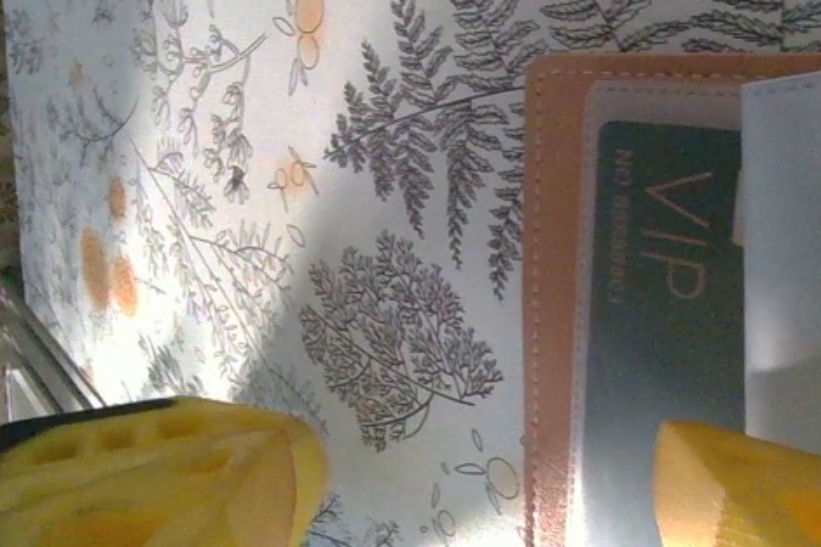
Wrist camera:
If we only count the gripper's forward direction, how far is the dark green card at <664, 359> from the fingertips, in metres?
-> 0.015m
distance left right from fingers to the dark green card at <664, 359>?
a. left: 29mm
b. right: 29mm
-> b. right: 29mm
